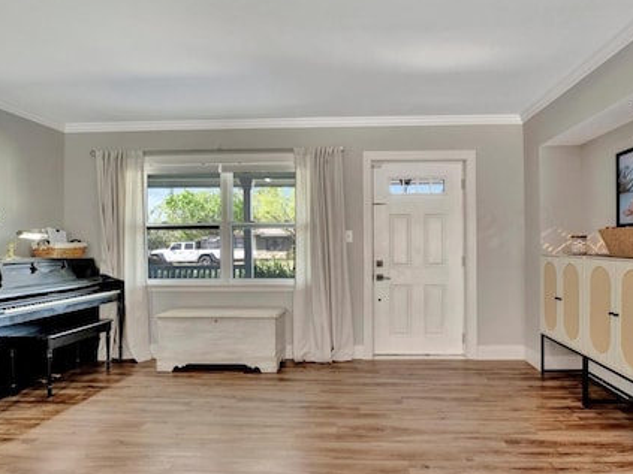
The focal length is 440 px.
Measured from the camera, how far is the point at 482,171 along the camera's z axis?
171 inches

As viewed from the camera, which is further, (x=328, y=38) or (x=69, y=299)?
(x=69, y=299)

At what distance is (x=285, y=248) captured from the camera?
185 inches

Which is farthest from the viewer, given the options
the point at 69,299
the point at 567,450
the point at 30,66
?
the point at 69,299

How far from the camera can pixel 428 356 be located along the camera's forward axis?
4432 millimetres

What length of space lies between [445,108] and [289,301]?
248 centimetres

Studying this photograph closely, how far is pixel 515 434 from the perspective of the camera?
8.46 ft

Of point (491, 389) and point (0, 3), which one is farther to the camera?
point (491, 389)

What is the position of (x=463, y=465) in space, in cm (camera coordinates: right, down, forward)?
(79, 122, 223)

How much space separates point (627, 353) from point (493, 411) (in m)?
0.95

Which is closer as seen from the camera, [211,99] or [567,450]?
[567,450]

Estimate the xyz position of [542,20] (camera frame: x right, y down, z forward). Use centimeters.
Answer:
(131, -125, 244)

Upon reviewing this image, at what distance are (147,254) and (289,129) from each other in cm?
201

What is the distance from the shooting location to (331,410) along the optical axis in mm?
3114

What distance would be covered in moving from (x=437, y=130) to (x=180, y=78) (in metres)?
2.47

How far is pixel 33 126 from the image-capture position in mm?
4562

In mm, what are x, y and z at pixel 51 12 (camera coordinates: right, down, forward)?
(-1439, -1229, 2569)

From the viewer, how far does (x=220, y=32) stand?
8.89 feet

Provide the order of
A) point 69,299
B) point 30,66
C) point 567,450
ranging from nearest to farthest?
point 567,450 < point 30,66 < point 69,299

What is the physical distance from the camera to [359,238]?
14.8 feet

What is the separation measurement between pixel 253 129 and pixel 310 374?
8.35 ft

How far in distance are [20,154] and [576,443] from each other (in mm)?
5141

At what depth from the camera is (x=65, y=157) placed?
4.92 meters
